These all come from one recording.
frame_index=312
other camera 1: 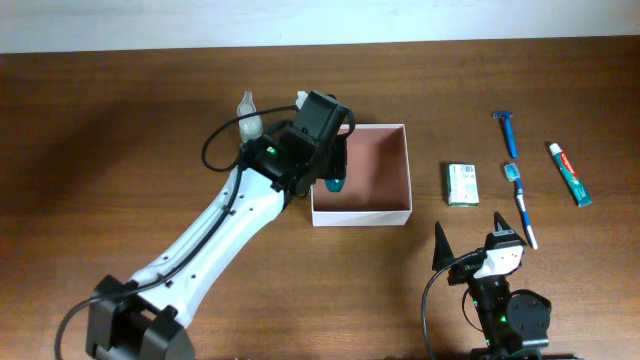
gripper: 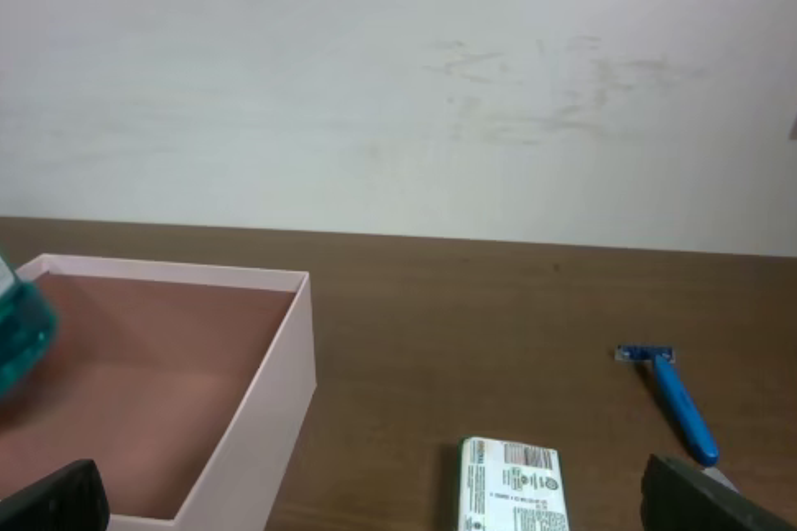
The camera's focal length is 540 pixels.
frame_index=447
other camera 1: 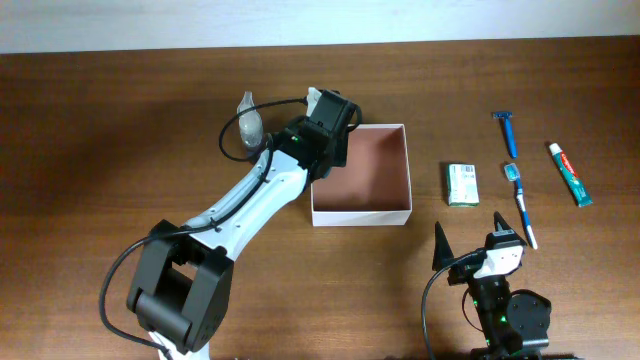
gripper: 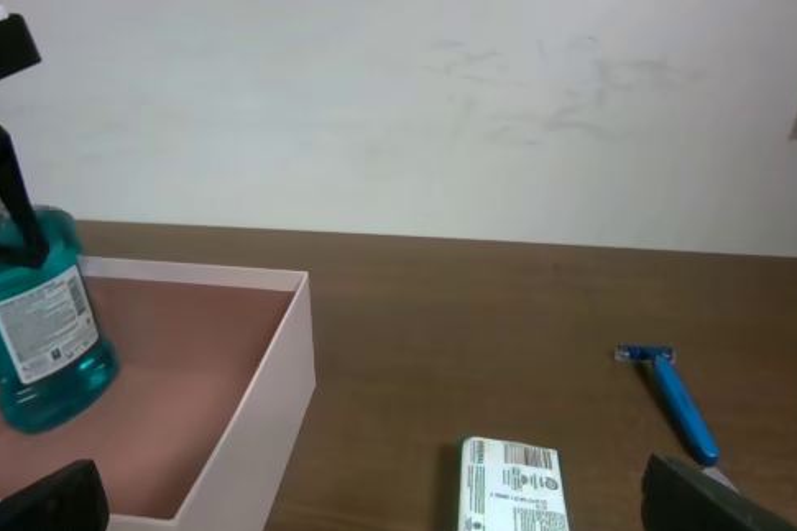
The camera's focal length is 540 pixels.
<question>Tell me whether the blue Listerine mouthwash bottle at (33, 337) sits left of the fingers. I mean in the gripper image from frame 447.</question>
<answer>Yes.</answer>
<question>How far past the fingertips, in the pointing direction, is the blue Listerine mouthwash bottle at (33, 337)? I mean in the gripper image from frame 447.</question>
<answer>7.9 in or so.</answer>
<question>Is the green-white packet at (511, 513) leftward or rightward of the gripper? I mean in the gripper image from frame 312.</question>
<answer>That's right.</answer>
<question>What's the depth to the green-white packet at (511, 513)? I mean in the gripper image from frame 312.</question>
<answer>Looks like 10.3 in.</answer>
